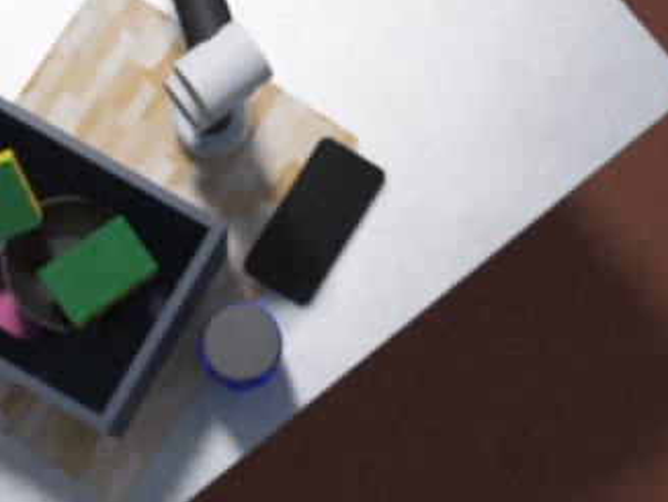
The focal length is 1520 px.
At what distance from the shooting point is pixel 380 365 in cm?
203.8

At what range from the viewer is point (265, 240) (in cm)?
142.4

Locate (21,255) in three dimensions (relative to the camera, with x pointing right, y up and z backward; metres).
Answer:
(-0.274, -0.003, -1.322)

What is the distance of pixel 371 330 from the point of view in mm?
1426

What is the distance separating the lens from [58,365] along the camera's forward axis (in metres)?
1.40

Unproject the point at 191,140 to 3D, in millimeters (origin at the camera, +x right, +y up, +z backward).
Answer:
(-132, 102, -1406)

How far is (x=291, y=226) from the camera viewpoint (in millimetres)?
1427

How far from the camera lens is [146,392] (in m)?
1.38

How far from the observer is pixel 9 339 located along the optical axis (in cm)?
140.0

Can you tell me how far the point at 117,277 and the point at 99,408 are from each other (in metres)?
0.18

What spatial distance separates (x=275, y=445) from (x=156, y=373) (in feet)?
2.15

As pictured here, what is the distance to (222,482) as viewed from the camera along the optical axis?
6.568 feet
